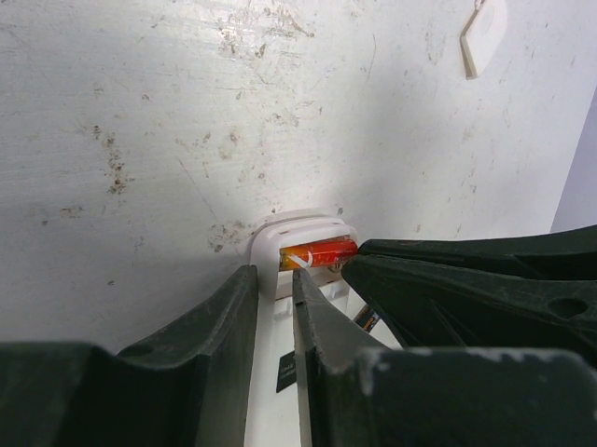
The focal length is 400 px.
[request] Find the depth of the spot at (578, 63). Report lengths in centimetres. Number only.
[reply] 45.6
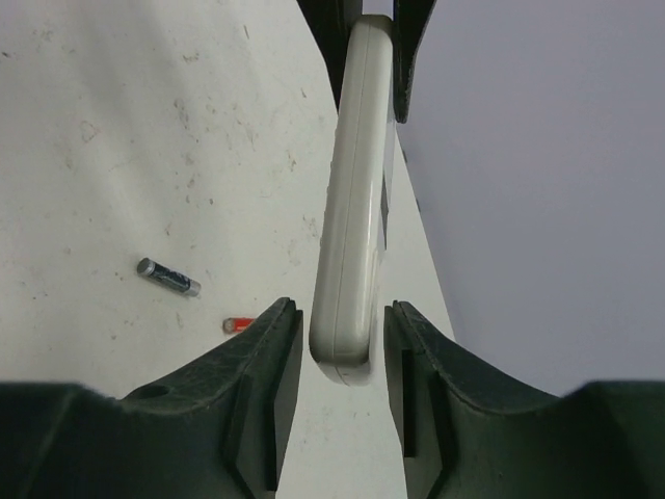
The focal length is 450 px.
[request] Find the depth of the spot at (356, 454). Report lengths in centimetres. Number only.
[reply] 43.6
